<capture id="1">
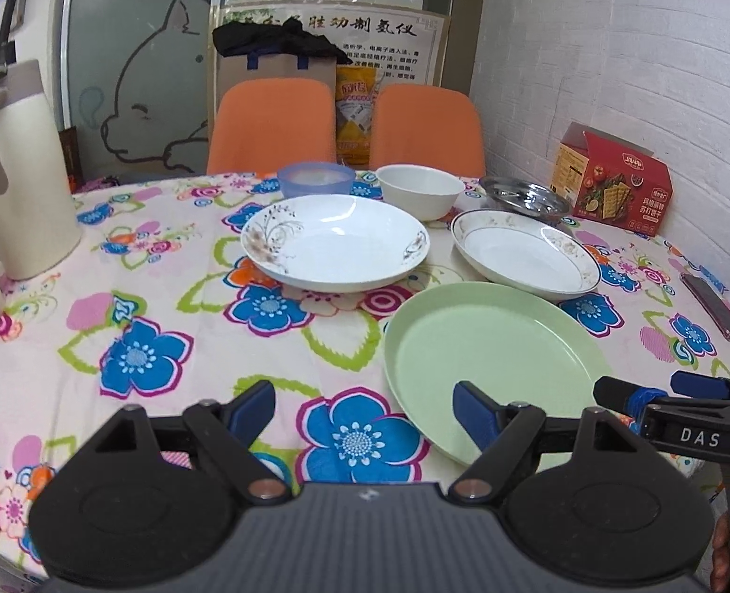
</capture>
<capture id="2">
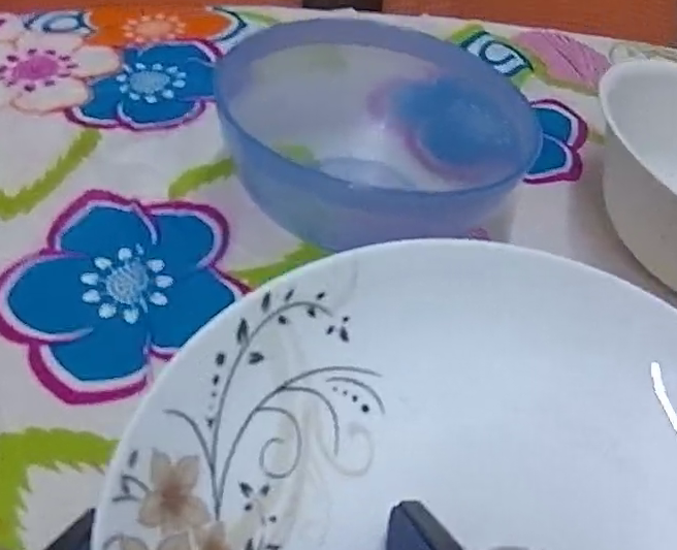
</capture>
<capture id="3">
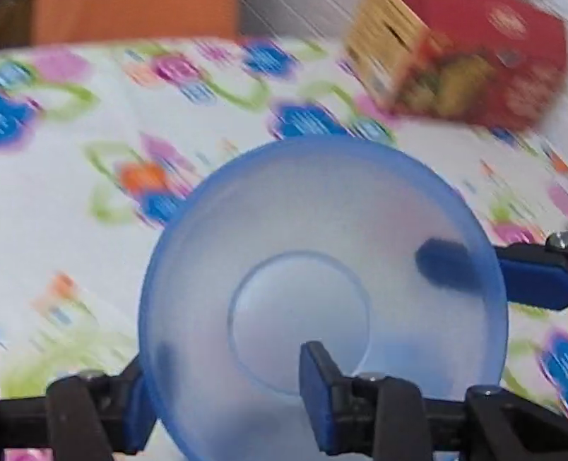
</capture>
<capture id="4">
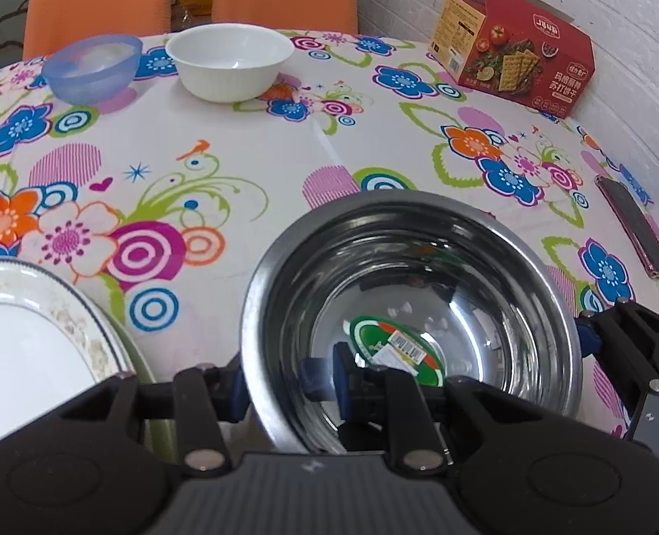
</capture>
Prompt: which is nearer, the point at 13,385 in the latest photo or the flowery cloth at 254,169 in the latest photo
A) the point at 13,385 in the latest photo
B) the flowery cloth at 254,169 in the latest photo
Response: A

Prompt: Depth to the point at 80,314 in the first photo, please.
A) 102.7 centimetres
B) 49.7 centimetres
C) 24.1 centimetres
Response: C

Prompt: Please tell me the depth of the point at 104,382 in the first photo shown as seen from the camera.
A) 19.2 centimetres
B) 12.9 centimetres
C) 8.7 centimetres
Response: A

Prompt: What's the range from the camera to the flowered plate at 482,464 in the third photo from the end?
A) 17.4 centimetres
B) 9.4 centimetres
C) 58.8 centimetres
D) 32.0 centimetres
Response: A

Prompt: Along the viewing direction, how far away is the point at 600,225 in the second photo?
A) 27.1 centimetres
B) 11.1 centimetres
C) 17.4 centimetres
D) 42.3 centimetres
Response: A

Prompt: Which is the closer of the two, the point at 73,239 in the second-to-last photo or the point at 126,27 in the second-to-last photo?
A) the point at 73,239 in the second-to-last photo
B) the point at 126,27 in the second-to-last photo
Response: A

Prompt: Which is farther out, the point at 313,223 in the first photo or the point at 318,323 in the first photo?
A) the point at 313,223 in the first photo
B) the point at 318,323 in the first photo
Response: A

